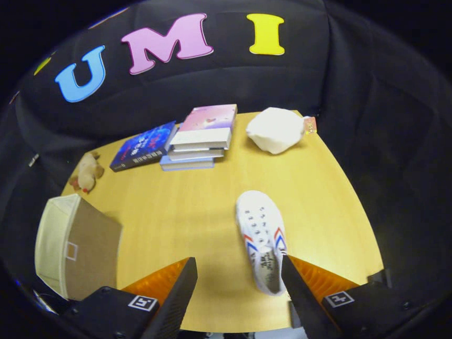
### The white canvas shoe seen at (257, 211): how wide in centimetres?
7

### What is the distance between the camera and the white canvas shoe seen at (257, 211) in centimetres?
31

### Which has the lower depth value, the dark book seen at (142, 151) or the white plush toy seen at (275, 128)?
white plush toy

